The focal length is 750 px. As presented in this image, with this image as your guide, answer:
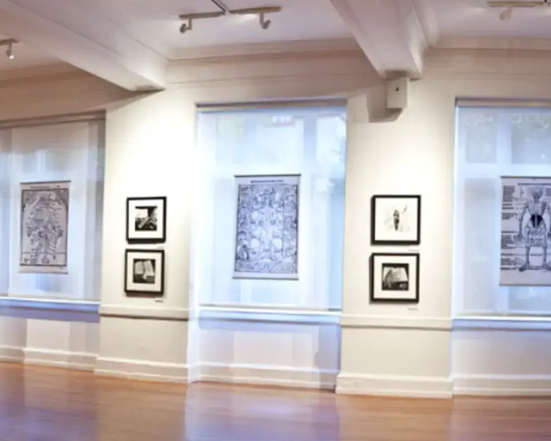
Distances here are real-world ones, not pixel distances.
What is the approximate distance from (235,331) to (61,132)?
414 cm

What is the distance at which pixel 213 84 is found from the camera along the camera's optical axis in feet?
33.8

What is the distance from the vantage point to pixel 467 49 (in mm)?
9632

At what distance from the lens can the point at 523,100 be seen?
31.9 feet

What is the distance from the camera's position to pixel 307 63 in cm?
991

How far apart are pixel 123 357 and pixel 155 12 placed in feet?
15.5

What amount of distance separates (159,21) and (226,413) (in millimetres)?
4737

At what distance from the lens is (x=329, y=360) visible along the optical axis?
10.0 m

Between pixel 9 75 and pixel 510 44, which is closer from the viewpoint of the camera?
pixel 510 44

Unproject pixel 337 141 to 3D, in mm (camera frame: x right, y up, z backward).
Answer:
(839, 1068, -10181)

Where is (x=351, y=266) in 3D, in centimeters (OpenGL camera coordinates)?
(98, -58, -965)

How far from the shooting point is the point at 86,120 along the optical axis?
37.0ft

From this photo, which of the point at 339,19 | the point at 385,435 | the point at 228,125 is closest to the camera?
the point at 385,435

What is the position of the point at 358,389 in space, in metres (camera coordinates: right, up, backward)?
(1.04, -2.14, -9.46)

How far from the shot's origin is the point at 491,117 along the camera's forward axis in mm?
9915

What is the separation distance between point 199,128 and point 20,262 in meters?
3.84

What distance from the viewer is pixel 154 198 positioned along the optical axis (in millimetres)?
10429

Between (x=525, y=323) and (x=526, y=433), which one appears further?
(x=525, y=323)

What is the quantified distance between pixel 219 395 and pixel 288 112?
390cm

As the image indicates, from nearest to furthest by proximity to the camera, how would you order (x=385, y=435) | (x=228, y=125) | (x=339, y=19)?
(x=385, y=435) → (x=339, y=19) → (x=228, y=125)

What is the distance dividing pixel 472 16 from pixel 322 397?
486 centimetres

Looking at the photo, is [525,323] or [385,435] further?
[525,323]

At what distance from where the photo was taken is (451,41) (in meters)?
9.54
